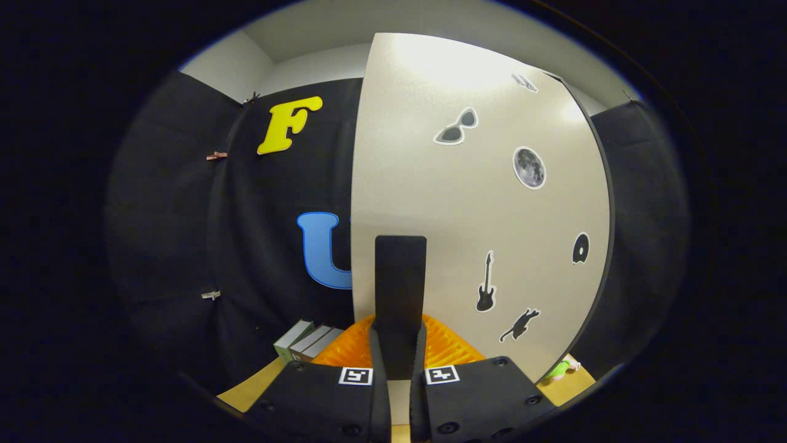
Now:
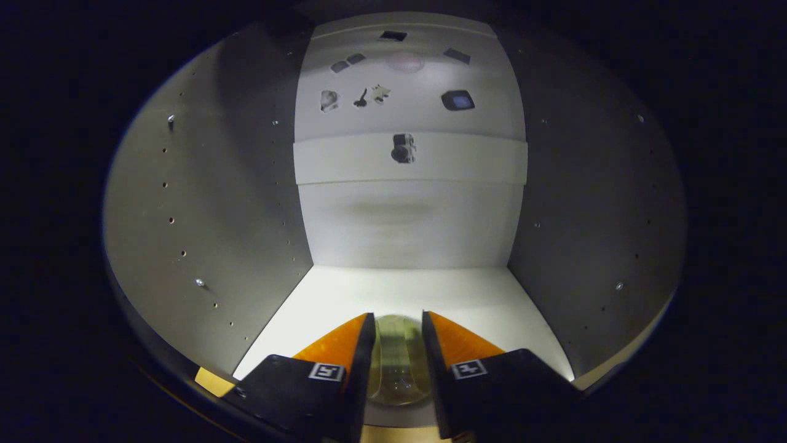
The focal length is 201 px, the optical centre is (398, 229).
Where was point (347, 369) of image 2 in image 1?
on the gripper
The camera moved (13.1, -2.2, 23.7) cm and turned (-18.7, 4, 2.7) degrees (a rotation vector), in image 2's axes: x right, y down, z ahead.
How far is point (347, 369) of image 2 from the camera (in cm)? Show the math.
Match in image 1: it moves with the camera, so can't triangulate
Depth ≈ 6.6 cm
